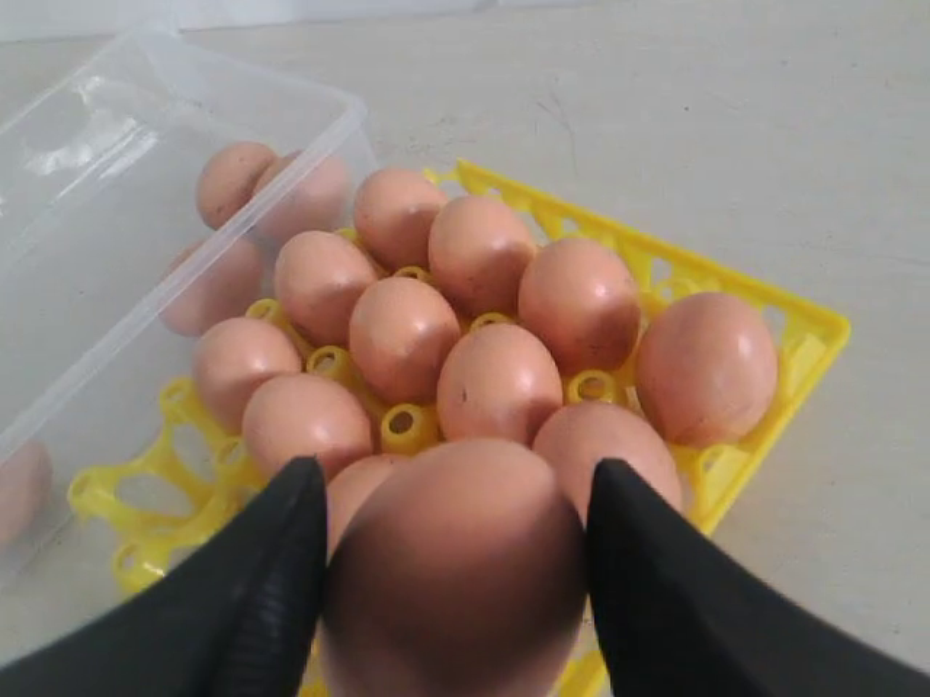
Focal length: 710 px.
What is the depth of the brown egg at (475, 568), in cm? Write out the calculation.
Real span ≈ 3.9 cm
Edges: (330, 568), (583, 568)
Span in pixels = 583 − 330 = 253 px
Depth = focal length × real span / span in pixels = 710 × 3.9 / 253 = 10.9 cm
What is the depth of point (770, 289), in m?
0.257
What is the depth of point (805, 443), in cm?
25.3
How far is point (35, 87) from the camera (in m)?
0.648
